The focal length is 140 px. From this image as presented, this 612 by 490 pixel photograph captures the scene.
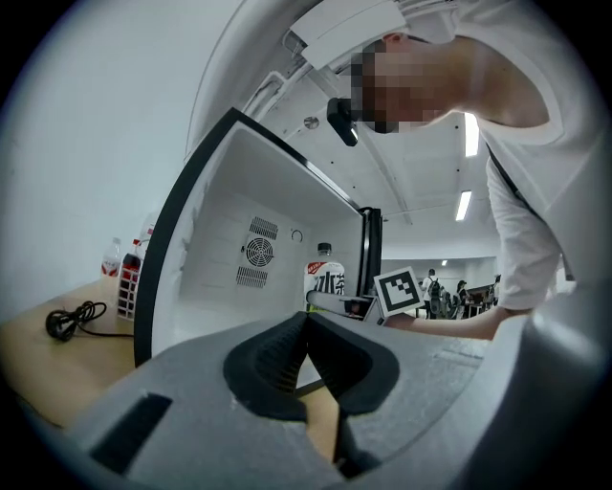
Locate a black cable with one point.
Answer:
(72, 321)

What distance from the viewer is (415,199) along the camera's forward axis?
10.762 ft

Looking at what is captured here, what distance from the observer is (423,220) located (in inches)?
163.05

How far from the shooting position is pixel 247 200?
1.283ft

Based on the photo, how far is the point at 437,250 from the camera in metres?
3.824

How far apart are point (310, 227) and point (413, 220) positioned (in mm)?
5392

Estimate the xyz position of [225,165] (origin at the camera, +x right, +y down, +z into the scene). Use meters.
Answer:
(-0.170, -0.165, 0.258)

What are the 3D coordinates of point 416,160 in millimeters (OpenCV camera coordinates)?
(2198, -1655, 2215)

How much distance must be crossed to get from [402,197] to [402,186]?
40.7 centimetres

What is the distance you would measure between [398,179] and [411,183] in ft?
1.201

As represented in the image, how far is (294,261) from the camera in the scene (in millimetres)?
491

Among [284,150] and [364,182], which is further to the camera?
[364,182]

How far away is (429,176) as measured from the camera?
2435 millimetres

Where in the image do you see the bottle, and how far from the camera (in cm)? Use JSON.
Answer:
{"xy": [325, 278], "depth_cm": 25.5}

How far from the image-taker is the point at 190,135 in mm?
1167

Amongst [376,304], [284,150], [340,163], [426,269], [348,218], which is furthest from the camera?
[426,269]

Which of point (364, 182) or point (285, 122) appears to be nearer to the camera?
point (285, 122)

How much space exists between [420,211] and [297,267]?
17.398ft

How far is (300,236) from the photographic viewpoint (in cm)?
51.9
